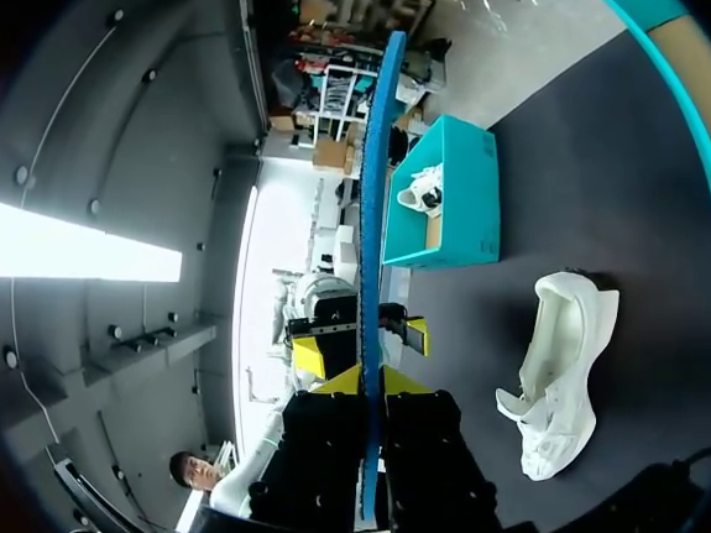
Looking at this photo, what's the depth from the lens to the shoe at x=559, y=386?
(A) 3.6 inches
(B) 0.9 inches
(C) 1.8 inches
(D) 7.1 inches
D
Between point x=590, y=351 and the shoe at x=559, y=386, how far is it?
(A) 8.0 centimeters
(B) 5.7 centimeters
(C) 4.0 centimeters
B
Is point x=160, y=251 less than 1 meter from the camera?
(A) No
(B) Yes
A
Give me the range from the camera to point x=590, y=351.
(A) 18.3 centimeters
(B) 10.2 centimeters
A
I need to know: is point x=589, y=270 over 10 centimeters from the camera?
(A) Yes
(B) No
A
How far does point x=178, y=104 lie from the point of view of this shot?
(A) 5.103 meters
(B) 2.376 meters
B
